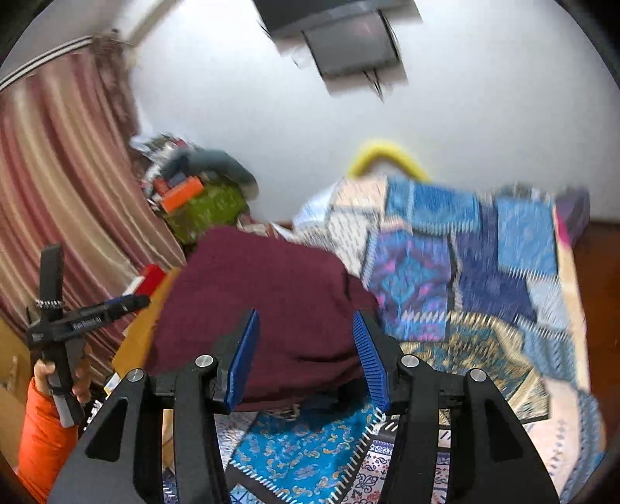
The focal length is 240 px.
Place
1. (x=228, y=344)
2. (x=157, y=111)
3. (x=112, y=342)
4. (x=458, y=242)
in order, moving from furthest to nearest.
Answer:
1. (x=157, y=111)
2. (x=112, y=342)
3. (x=458, y=242)
4. (x=228, y=344)

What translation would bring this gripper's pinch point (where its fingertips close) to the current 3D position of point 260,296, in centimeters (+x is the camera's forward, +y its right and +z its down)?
(14.8, -5.0, 1.1)

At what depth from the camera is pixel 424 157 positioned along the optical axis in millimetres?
1087

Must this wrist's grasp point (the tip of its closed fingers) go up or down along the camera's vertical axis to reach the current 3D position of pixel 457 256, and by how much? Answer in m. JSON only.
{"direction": "up", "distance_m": 0.036}

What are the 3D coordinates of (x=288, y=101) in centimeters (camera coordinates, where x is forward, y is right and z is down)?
(113.6, -7.7, -86.8)

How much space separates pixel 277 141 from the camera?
1.345 m

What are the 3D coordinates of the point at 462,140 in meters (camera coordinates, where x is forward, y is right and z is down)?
(0.922, 0.830, -0.599)

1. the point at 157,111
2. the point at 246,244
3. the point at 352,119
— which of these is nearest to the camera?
the point at 246,244

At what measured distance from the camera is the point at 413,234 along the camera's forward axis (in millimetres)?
462

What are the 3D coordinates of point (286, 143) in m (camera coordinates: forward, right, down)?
(1.332, -0.092, -0.681)

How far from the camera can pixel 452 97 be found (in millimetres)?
794

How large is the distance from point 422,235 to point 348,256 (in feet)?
0.539

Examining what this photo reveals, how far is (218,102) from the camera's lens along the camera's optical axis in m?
1.250

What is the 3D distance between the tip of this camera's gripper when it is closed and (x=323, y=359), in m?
0.113

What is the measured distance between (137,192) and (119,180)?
7.15 inches

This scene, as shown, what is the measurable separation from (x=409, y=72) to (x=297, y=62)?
0.576 metres

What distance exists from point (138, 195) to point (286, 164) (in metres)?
1.111

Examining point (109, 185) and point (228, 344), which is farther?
point (109, 185)

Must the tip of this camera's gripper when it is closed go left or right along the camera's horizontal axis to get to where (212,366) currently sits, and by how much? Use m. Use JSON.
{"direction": "left", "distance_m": 0.033}

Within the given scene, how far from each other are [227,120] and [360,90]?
0.871 metres

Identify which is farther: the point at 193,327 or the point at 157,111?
the point at 157,111

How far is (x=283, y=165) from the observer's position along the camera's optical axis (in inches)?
57.16

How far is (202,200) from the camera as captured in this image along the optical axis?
1394mm

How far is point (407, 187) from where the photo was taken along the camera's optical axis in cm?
58.5

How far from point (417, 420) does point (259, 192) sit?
1722 mm

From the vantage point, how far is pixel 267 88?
1.116 metres
